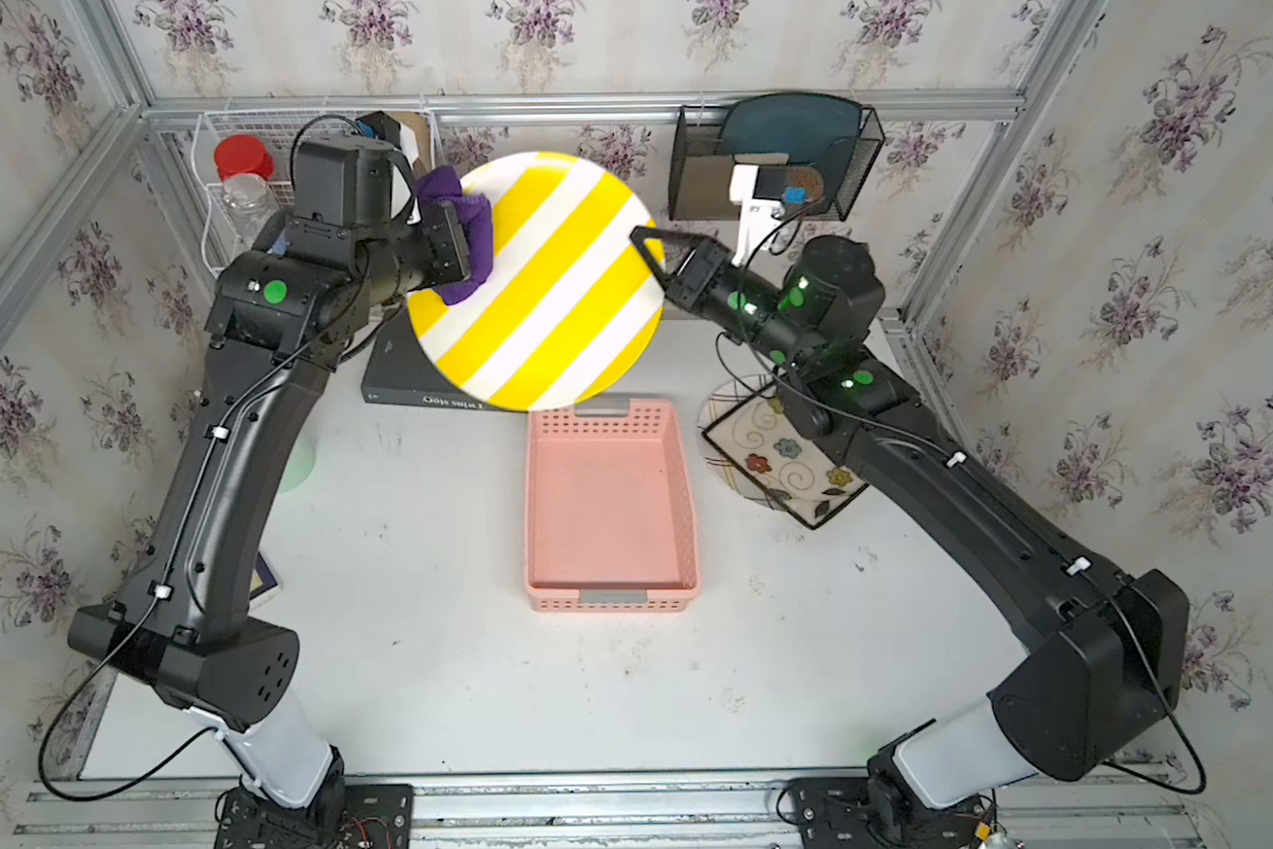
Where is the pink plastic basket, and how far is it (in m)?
(598, 467), 1.038 m
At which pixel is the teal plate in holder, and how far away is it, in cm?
(808, 131), 93.9 cm
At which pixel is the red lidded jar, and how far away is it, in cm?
(232, 155), 92.8 cm
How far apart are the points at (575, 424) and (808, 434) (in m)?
0.50
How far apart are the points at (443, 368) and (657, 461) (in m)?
0.45
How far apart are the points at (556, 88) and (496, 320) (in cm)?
44.9
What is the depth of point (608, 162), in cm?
107.0
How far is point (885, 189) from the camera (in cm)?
109.4
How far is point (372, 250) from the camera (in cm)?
52.8
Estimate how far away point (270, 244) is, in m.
0.50
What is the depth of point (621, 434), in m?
1.05
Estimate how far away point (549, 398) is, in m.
0.68
